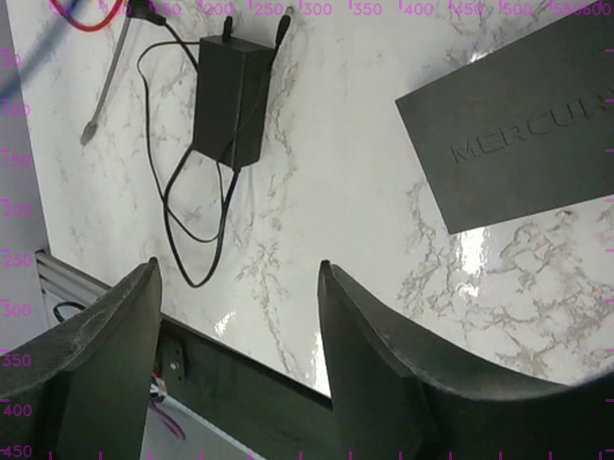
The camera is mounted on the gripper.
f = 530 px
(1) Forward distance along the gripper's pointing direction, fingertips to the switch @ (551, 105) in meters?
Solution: ~0.149 metres.
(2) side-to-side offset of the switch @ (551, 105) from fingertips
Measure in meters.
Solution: Right by 0.175 metres.
